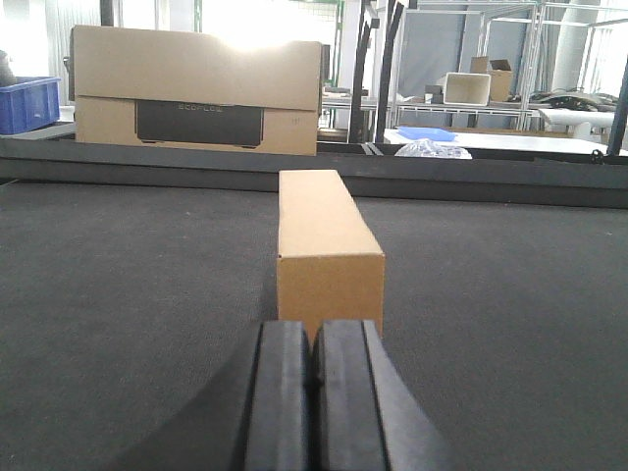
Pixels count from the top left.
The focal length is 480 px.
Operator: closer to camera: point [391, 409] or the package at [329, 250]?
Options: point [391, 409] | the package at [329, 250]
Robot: point [391, 409]
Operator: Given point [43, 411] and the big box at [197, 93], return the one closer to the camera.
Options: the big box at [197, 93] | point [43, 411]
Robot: point [43, 411]
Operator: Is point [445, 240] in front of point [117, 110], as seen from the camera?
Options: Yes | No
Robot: Yes
